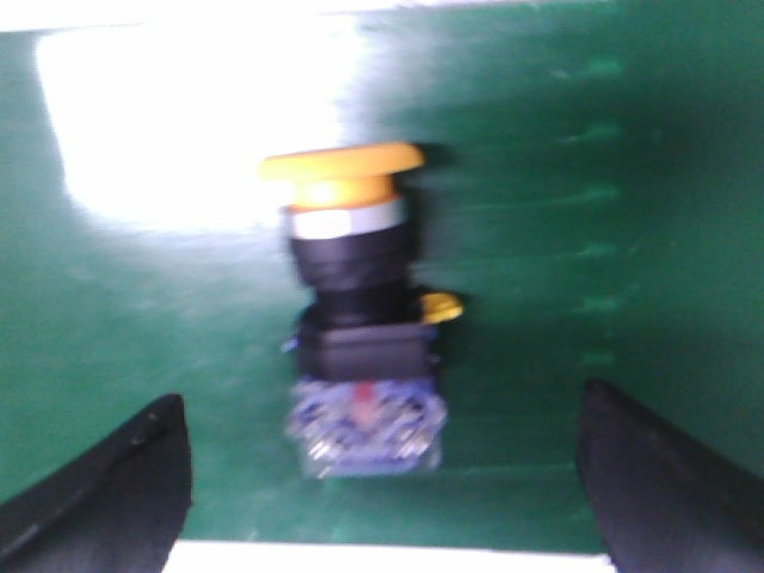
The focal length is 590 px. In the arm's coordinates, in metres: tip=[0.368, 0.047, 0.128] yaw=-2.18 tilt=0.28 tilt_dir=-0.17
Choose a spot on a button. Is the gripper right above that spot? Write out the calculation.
Button: at (358, 309)
Going straight down, the gripper lands at: (413, 363)
Offset right in the image ≈ -0.014 m
Offset up in the image ≈ 0.017 m
Image right, in the arm's axes = (cos(yaw), sin(yaw)) = (cos(-2.18), sin(-2.18)) = (-0.572, -0.820)
Image up, in the arm's axes = (-sin(yaw), cos(yaw)) = (0.820, -0.572)
Move = offset right × image right + offset up × image up = -0.014 × (-0.572, -0.820) + 0.017 × (0.820, -0.572) = (0.022, 0.002) m
New position = tip + move = (0.368, 0.047) + (0.022, 0.002) = (0.390, 0.049) m
Distance to move = √(0.022² + 0.002²) = 0.022 m
Lined up (within 0.02 m)? 0.022 ≥ 0.02, so no
